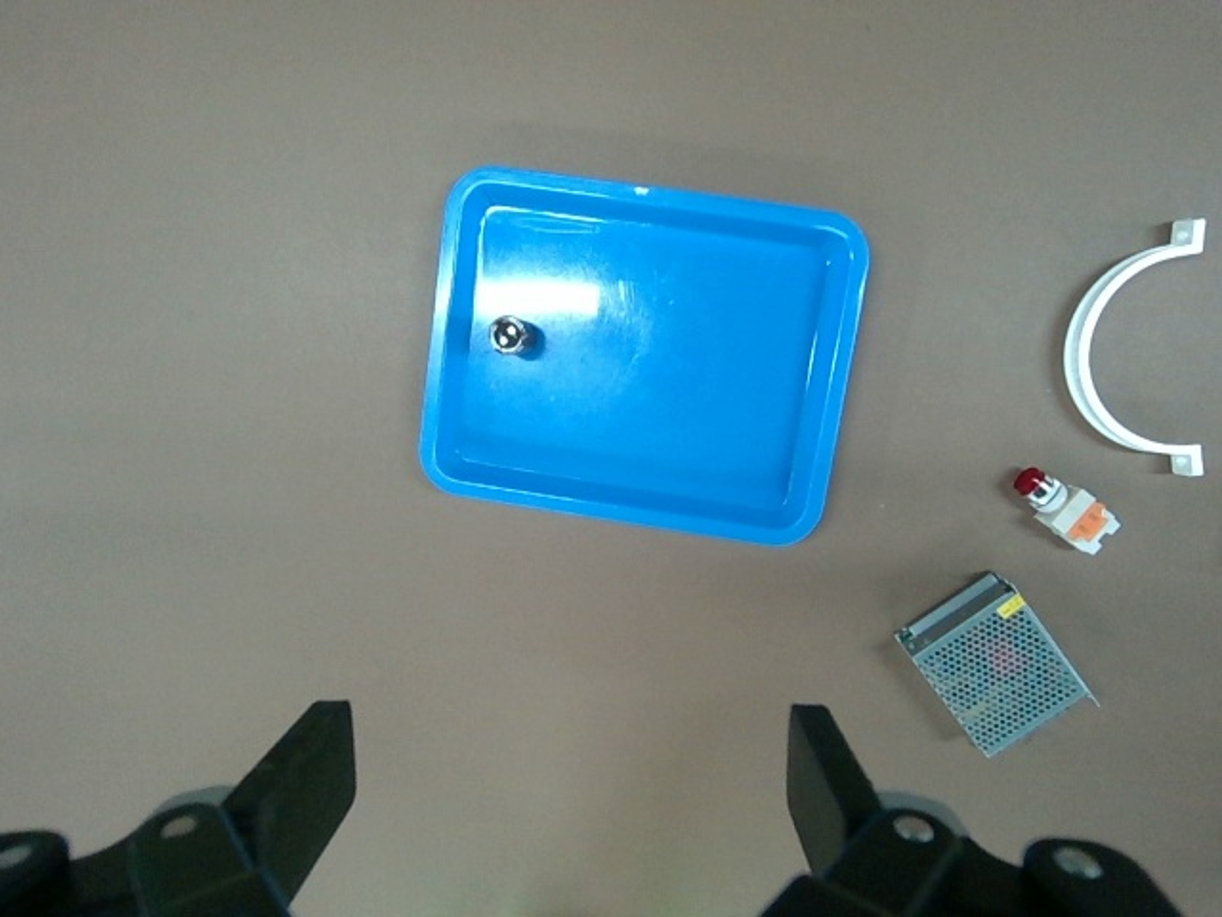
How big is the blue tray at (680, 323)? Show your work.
True size ≈ 33.3 cm
Edge pixels: (434, 321), (847, 385)
Apparent size = √((847 − 434)² + (385 − 321)²) = 418 px
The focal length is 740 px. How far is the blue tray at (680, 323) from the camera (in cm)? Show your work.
Depth = focal length × true size / apparent size = 740 × 33.3 / 418 = 59.0 cm
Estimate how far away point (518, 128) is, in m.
0.60
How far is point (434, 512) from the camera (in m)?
0.65
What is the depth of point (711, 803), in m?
0.67
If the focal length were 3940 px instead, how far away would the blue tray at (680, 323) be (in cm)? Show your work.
Depth = focal length × true size / apparent size = 3940 × 33.3 / 418 = 313.9 cm
